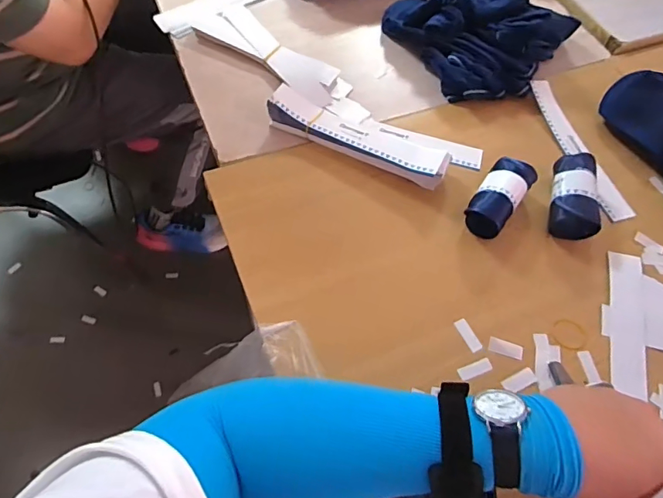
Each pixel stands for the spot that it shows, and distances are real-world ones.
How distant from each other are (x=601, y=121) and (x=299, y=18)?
1.458 feet

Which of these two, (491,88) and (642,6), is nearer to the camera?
(491,88)

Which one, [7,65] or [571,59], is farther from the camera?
[7,65]

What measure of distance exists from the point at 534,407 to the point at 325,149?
1.206ft

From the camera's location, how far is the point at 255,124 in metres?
0.585

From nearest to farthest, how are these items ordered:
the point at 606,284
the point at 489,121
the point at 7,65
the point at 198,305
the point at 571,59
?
the point at 606,284 → the point at 489,121 → the point at 571,59 → the point at 7,65 → the point at 198,305

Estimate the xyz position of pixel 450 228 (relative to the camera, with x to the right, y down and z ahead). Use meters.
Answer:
(0.133, -0.023, 0.521)

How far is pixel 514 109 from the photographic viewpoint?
616 millimetres

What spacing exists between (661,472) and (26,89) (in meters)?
1.001

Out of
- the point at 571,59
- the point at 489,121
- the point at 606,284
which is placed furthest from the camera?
the point at 571,59

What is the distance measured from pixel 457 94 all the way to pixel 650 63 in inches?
11.55

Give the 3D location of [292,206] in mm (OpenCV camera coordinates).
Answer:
(-43, -46, 512)

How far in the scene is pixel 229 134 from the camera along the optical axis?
1.874 ft

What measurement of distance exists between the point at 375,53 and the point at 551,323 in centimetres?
43.2

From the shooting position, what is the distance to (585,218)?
0.499 m

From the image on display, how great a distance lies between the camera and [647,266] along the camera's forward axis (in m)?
0.521

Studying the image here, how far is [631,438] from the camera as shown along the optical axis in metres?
0.340

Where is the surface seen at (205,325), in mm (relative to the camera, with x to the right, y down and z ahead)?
(-331, 199, 1216)

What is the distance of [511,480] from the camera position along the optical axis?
12.49 inches

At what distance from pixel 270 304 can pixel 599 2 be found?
693 mm

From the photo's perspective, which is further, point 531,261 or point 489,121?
point 489,121

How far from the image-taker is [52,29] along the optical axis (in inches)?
26.56

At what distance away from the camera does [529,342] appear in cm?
46.6
